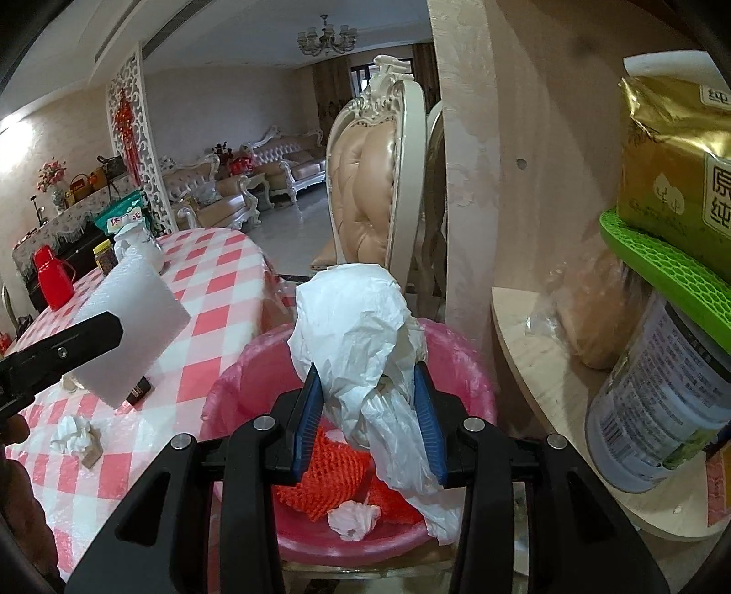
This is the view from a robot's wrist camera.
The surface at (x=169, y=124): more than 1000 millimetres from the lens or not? Yep.
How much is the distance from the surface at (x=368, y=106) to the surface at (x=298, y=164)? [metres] Measured in 3D, the distance from the surface at (x=368, y=106) to the surface at (x=298, y=164) is 4.071 metres.
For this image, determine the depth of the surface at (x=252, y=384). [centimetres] The z-distance from the camera to the surface at (x=252, y=384) is 25.5 centimetres.
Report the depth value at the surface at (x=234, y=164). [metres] The surface at (x=234, y=164) lies at roughly 3.215 metres from the camera.
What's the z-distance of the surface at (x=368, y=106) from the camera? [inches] Relative to the camera, the surface at (x=368, y=106) sits at a depth of 21.2 inches.
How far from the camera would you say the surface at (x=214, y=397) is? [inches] The distance between the lens and the surface at (x=214, y=397) is 8.5 inches.
